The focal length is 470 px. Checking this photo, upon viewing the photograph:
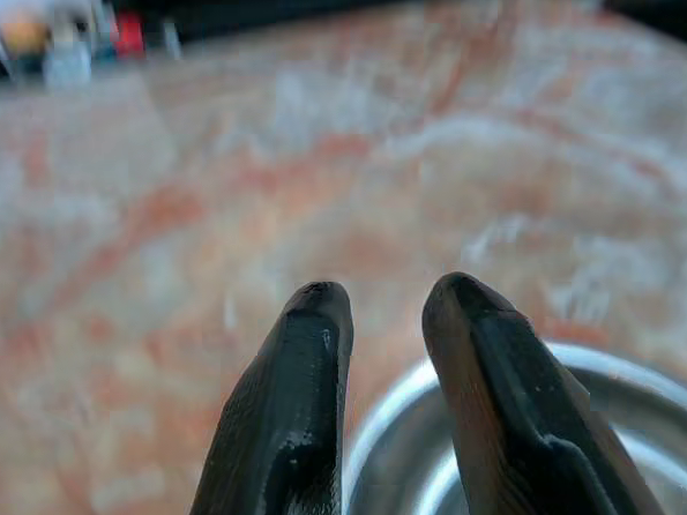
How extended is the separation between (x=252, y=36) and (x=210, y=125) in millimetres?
439

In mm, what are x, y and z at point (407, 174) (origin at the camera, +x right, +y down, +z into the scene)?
(50, -63, 362)

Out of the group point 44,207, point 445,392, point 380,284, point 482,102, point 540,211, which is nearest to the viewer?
point 445,392

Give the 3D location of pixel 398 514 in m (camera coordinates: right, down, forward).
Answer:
(0.019, 0.088, 0.158)

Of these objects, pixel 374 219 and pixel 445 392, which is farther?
pixel 374 219

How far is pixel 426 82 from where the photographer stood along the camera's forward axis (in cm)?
47.6

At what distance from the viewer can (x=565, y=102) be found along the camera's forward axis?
0.424 metres

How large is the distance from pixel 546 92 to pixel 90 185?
1.381ft

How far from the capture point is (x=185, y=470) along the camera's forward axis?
21.4cm

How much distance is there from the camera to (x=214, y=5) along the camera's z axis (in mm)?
913

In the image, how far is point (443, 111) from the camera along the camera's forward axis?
431 mm

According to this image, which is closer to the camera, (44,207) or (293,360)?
(293,360)

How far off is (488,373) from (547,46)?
561 millimetres

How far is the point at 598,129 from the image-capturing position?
387mm

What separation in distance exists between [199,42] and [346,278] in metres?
0.721

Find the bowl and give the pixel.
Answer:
(627, 425)

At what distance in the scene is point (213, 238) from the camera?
0.333 m

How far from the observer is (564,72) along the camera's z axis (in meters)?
0.468
